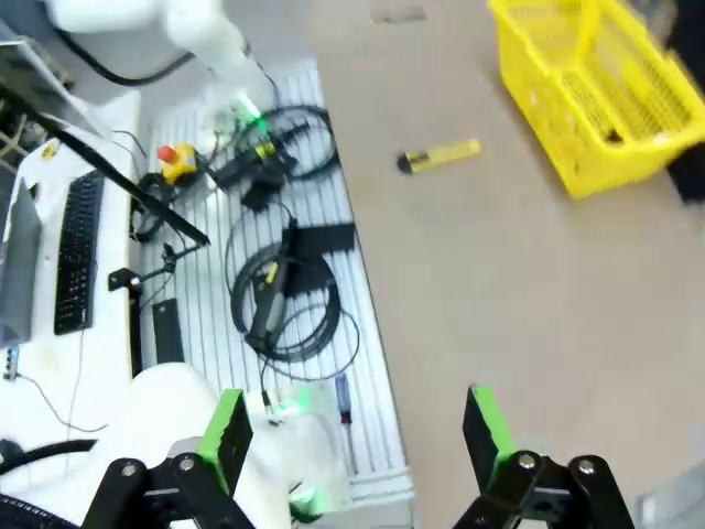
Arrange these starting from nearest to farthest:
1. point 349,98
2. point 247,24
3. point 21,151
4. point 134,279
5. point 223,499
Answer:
point 223,499, point 349,98, point 134,279, point 21,151, point 247,24

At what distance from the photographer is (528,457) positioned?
0.302ft

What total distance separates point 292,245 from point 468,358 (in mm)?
410

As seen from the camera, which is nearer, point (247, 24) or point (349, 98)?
point (349, 98)

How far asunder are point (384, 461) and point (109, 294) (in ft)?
2.202

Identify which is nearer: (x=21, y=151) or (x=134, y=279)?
(x=134, y=279)

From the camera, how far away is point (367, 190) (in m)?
0.655

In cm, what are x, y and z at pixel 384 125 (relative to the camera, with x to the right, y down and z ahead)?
(5.9, -27.0, 69.1)

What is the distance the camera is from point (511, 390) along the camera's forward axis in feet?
1.696

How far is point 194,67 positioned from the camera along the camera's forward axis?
2.114m

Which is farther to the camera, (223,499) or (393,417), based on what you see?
(393,417)

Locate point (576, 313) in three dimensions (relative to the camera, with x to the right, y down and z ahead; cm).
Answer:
(33.5, 5.9, 53.2)

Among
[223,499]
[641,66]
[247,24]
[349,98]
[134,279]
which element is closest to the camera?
[223,499]

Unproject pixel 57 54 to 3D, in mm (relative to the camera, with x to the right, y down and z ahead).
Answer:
(-2631, -1961, 2474)

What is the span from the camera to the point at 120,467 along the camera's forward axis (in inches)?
3.23

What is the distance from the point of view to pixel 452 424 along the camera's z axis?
518 millimetres

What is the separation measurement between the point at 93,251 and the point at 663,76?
47.30 inches

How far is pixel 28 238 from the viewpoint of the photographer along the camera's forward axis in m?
0.803

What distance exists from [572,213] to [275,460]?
0.570m

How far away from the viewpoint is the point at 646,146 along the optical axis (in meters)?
0.395

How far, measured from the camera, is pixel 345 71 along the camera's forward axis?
2.469 feet

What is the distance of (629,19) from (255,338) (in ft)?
2.909

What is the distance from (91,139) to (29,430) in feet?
2.687
